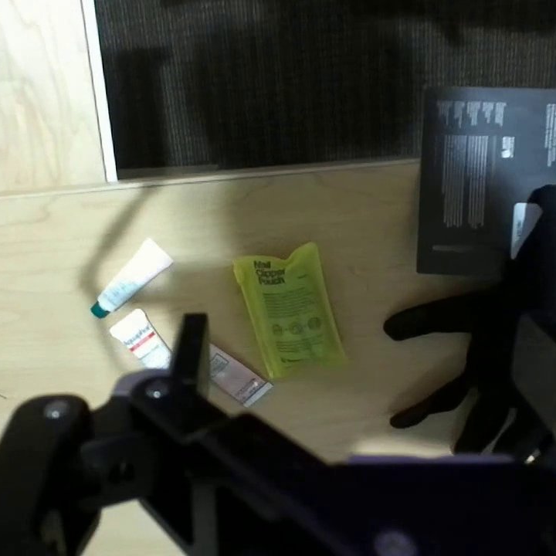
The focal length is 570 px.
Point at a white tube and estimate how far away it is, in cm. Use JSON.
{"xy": [134, 276], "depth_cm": 40.9}
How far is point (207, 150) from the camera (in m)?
1.186
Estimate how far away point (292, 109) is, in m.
1.150
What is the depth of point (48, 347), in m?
0.436
